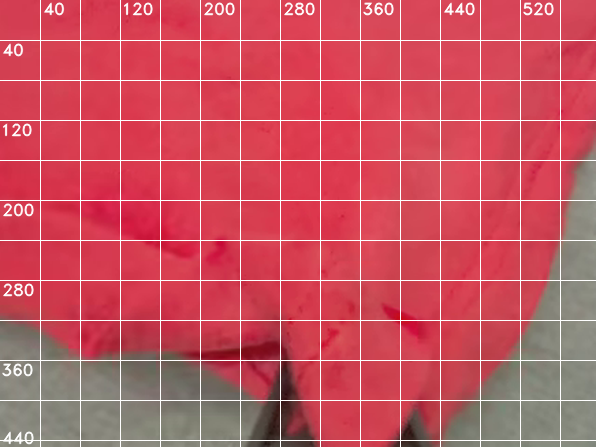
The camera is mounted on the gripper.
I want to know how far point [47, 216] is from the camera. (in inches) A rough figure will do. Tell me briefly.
Approximately 6in.
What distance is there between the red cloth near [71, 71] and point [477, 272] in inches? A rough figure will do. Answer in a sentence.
I get 5in.
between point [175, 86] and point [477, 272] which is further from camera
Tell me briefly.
Point [175, 86], I'd say.
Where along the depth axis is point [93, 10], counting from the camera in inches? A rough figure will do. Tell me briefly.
About 8in from the camera.
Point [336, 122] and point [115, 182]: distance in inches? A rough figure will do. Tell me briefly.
2in or so.
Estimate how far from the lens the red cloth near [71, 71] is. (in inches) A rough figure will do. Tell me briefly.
Roughly 7in.
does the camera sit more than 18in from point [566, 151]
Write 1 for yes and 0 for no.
0
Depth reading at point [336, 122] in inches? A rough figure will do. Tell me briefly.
Maybe 7in.
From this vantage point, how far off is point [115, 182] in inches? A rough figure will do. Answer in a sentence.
Point [115, 182] sits about 6in away.
